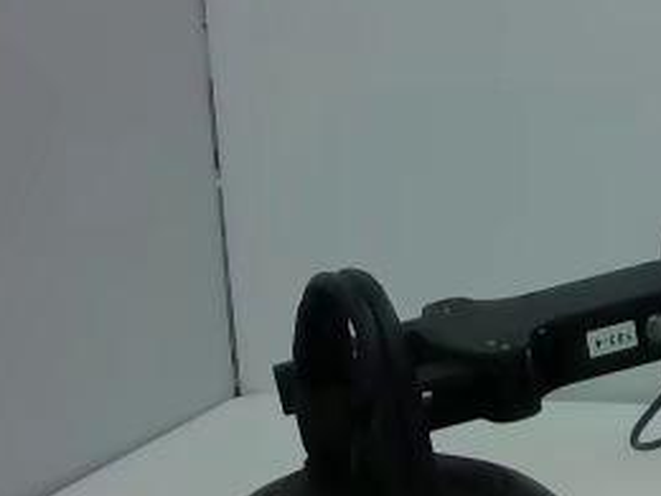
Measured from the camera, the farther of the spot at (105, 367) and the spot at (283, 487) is the spot at (105, 367).
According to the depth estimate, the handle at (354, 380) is 450 mm from the camera.
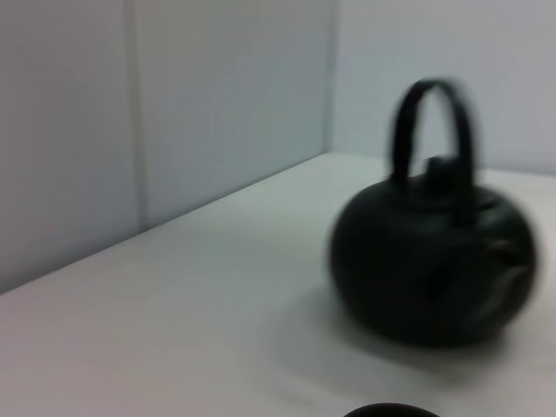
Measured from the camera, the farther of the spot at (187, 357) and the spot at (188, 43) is the spot at (188, 43).
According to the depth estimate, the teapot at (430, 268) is 291 mm from the camera.
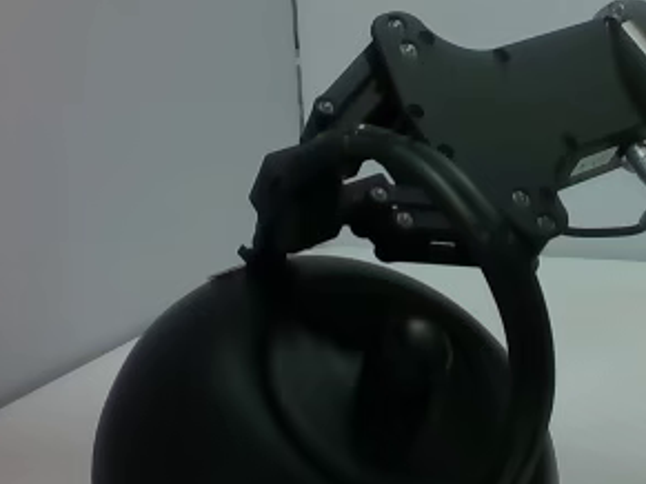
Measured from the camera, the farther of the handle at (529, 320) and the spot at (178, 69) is the spot at (178, 69).
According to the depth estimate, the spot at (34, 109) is 718 mm from the camera.
